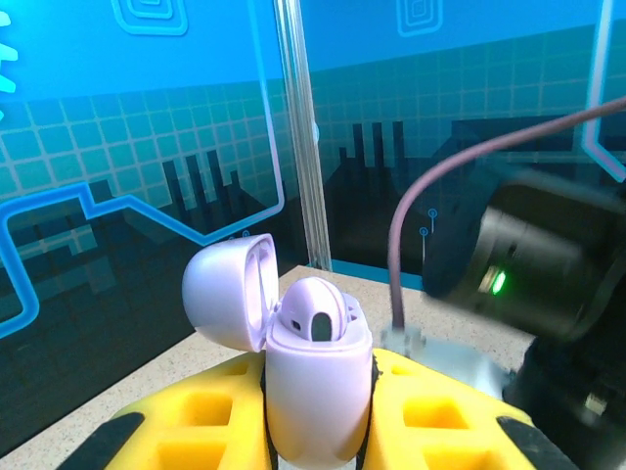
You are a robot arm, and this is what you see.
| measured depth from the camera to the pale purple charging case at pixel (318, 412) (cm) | 6.4 |
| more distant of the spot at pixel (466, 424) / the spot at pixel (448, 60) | spot at pixel (448, 60) |
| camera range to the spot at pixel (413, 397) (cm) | 7.0 |
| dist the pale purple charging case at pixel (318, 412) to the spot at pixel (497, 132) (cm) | 63.5 |
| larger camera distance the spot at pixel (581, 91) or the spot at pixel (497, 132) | spot at pixel (497, 132) |
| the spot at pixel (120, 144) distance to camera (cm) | 54.0 |
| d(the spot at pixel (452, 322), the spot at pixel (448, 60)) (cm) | 41.7 |
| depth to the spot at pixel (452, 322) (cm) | 60.0 |
